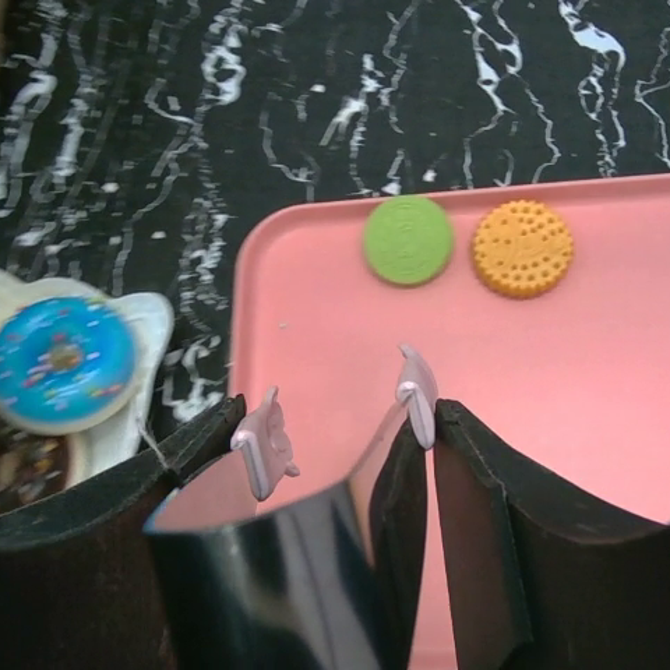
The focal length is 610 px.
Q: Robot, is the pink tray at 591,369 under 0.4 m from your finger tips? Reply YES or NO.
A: YES
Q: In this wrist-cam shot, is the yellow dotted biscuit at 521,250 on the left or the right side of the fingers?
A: right
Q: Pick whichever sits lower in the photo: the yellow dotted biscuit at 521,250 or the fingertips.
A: the fingertips
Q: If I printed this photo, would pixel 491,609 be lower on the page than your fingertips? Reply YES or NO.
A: YES
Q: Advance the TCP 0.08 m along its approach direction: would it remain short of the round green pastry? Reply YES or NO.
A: YES
